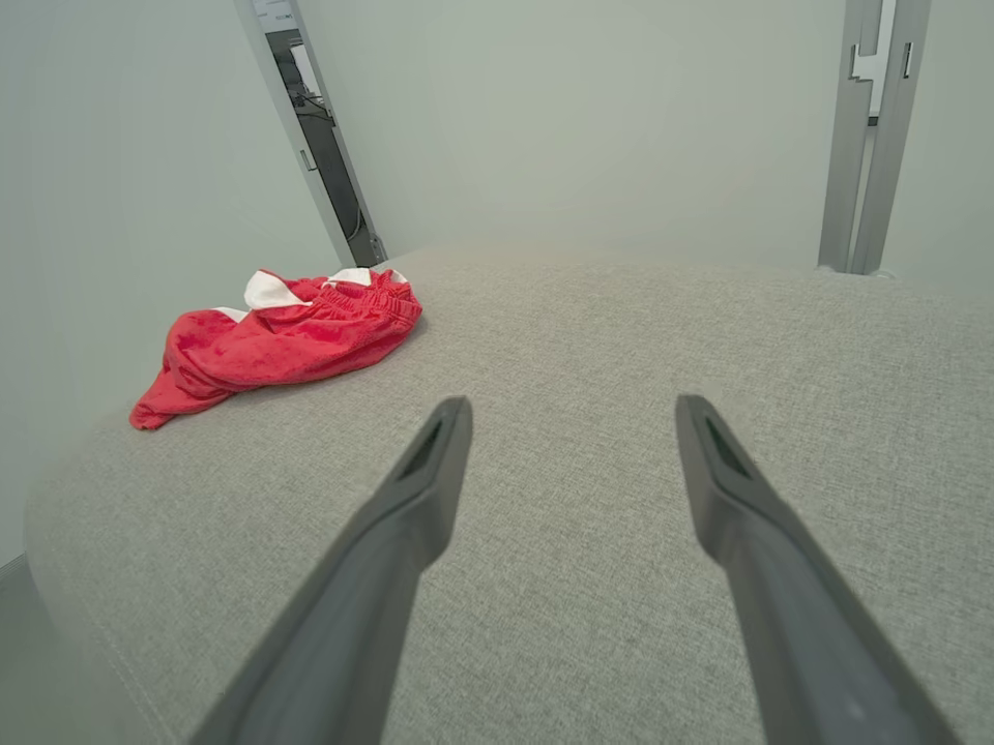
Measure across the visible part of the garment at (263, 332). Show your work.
Physical size ~ 20.2 cm
Opposite edges: (163, 362), (411, 290)
Apparent size = sqrt((411 - 163)**2 + (362 - 290)**2) = 258 px
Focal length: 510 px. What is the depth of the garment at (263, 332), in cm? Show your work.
Distance = focal length * physical size / apparent size = 510 * 20.2 / 258 = 39.9 cm
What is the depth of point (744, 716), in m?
0.165
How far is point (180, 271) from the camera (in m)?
0.811
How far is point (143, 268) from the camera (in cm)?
77.0
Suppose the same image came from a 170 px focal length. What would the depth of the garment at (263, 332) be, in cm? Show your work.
Distance = focal length * physical size / apparent size = 170 * 20.2 / 258 = 13.3 cm
